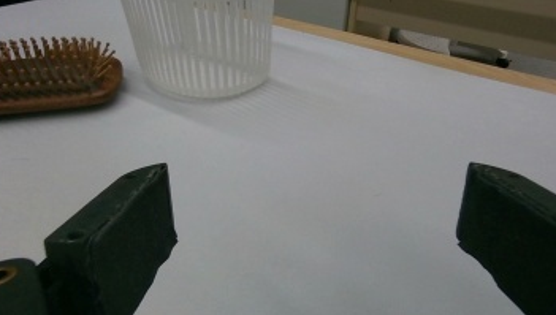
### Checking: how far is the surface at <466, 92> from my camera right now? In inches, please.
12.3 inches

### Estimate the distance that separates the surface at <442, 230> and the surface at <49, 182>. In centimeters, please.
23.4 centimeters

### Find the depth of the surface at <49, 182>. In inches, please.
8.4 inches

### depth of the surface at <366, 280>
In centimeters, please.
16.2 centimeters

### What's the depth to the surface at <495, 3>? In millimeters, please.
1151 millimeters

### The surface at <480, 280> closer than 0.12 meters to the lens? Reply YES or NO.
NO

